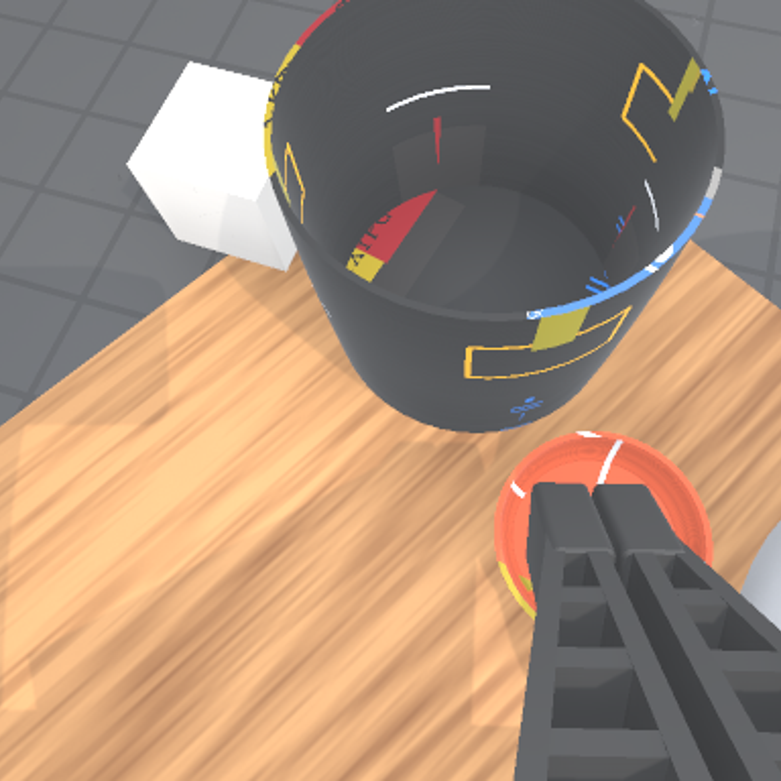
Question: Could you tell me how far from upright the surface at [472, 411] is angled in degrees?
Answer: 3

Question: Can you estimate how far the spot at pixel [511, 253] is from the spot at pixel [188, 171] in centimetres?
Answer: 9.2

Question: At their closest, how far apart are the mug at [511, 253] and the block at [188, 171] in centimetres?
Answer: 1.4

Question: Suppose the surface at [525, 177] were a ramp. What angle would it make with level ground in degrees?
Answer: 86

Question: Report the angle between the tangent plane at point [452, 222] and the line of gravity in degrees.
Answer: 90

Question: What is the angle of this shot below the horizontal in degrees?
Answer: 69

